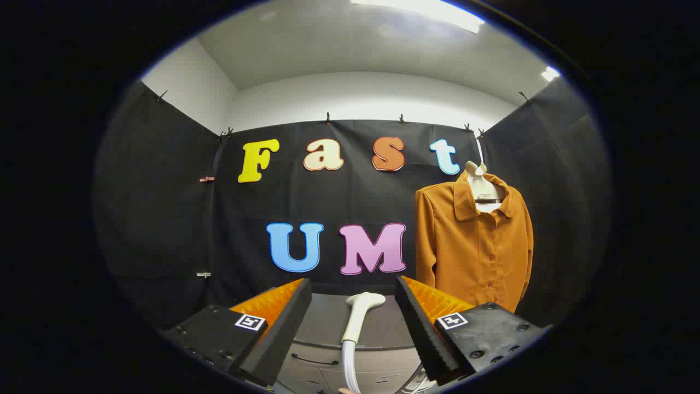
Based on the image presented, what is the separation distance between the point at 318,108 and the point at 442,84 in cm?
136.4

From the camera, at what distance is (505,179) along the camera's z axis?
90.0 cm

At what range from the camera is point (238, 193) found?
3.167 ft

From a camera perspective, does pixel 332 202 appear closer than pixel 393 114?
Yes

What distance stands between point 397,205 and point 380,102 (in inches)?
37.67

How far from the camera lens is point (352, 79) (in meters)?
1.248

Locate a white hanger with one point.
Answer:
[481, 183]

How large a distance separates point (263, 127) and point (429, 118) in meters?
1.272

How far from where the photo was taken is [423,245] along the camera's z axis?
440 mm

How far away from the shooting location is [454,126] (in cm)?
118.2

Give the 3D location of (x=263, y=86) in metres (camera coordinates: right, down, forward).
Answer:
(-0.890, -1.330, 1.217)

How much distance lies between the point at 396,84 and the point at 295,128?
1050 mm

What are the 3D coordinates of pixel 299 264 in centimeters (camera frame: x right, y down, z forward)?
(-30.4, 38.9, 93.3)

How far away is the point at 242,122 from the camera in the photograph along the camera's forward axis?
1094 millimetres

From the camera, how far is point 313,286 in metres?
0.906

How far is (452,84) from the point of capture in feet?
4.249

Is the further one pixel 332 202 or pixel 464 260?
pixel 332 202

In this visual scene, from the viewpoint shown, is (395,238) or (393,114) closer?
(395,238)
